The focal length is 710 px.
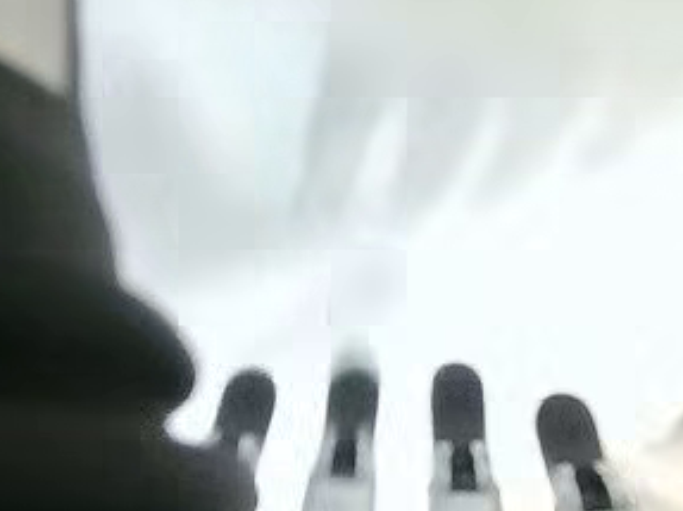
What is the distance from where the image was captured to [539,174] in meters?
0.315

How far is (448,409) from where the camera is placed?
15.6 centimetres

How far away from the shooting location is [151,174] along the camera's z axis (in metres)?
0.237

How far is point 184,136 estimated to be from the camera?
22.9 cm

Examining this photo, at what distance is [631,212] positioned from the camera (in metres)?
0.356

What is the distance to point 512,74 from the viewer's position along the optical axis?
0.871 ft

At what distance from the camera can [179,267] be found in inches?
10.61
